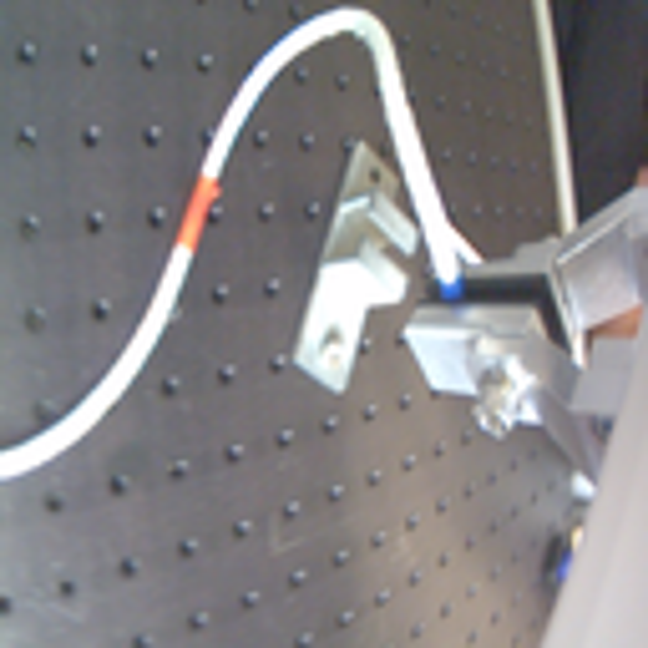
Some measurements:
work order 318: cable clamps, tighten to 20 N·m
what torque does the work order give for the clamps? 20 N·m
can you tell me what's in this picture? a white cable with a coloured band curves over a dark board full of holes, next to a silver metal bracket and some metal gripper-like parts on the right.
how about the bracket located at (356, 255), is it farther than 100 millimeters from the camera Yes
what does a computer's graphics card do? it handles drawing the images that show up on the screen.
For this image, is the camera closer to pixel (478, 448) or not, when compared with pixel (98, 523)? No
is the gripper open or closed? looks closed, on the end of the cable
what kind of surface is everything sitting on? a dark board with a grid of holes
